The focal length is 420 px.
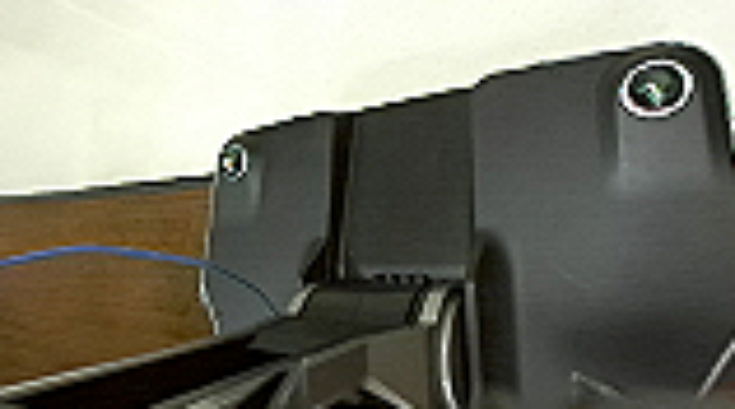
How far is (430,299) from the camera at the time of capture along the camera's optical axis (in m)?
0.382

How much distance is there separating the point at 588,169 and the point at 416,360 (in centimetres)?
24.6

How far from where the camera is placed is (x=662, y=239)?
0.369m

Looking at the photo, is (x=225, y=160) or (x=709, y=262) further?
(x=225, y=160)

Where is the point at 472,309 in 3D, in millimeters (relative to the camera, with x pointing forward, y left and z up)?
(390, -97, -97)

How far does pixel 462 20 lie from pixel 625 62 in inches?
17.39

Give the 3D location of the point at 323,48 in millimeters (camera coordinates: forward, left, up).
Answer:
(933, 98, 347)

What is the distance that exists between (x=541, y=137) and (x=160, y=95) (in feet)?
3.665

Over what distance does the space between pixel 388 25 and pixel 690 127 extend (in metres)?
0.626

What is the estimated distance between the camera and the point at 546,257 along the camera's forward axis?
40.7cm

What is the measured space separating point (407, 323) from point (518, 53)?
0.564 m

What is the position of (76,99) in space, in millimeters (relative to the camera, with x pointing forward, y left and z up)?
(1410, 965, 349)

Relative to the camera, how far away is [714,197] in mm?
355

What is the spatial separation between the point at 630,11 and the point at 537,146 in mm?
407

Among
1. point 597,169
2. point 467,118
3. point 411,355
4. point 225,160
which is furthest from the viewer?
point 225,160

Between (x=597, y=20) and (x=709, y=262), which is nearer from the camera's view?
(x=709, y=262)

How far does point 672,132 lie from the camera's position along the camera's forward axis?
37.5 centimetres

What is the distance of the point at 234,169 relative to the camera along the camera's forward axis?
644 mm

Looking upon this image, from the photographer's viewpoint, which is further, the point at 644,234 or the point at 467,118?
the point at 467,118

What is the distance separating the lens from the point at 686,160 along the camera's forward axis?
368 mm

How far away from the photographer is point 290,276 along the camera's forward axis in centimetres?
55.8

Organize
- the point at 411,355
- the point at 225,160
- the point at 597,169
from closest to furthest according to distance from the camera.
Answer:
1. the point at 411,355
2. the point at 597,169
3. the point at 225,160

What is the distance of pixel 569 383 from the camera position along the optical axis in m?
0.378
